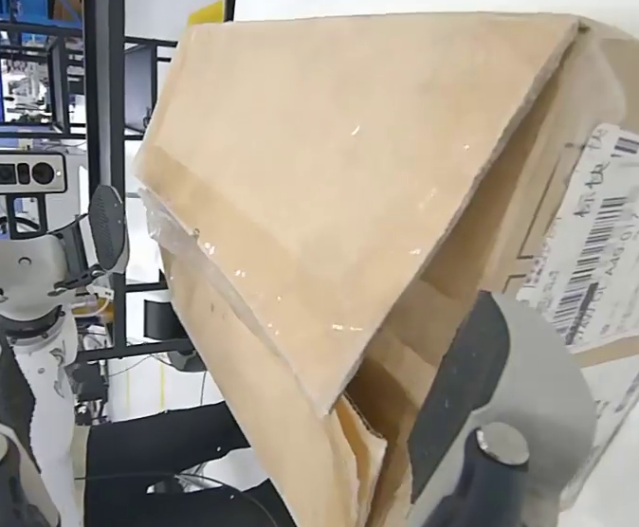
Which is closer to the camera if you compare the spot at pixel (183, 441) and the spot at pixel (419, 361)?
Between the spot at pixel (183, 441) and the spot at pixel (419, 361), the one closer to the camera is the spot at pixel (419, 361).
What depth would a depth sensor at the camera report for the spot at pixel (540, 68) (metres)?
The z-distance from the camera to the spot at pixel (540, 68) is 0.120 meters.
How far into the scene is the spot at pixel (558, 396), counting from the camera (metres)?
The spot at pixel (558, 396) has a depth from the camera of 0.083 meters.
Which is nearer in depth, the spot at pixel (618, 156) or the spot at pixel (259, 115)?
Between the spot at pixel (618, 156) and the spot at pixel (259, 115), the lens is nearest to the spot at pixel (618, 156).
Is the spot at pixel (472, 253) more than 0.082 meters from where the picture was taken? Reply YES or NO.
YES.
